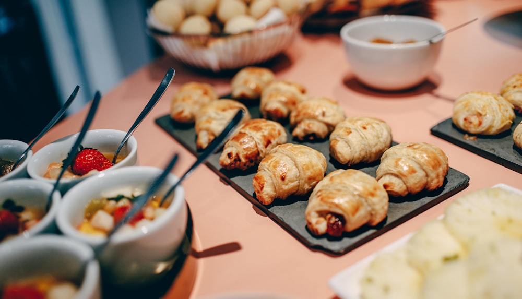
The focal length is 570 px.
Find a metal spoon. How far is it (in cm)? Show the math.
Position in the image: (75, 144)
Edges: (45, 209), (99, 93)
Size in pixels = √((99 - 45)² + (209 - 93)²) = 128 px
Real size ≈ 10.3 cm
Distance = focal length · real size / size in pixels = 570 · 10.3 / 128 = 45.9 cm
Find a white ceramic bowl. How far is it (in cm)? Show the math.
Position in the image: (132, 244)
Edges: (76, 184), (172, 264)
Size in pixels = √((172 - 76)² + (264 - 184)²) = 125 px
Real size ≈ 8.8 cm
Distance = focal length · real size / size in pixels = 570 · 8.8 / 125 = 40.1 cm
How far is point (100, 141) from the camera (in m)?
0.502
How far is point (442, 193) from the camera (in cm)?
48.9
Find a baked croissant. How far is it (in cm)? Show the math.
Position in the image: (345, 202)
Edges: (306, 216), (385, 190)
Size in pixels = √((385 - 306)² + (216 - 190)²) = 83 px
Real size ≈ 6.6 cm
Distance = focal length · real size / size in pixels = 570 · 6.6 / 83 = 45.3 cm
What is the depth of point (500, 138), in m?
0.558
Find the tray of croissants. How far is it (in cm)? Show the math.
Position in the image: (312, 160)
Edges: (171, 105), (432, 204)
Size in pixels = √((432 - 171)² + (204 - 105)²) = 279 px
Real size ≈ 25.6 cm
Distance = focal length · real size / size in pixels = 570 · 25.6 / 279 = 52.3 cm
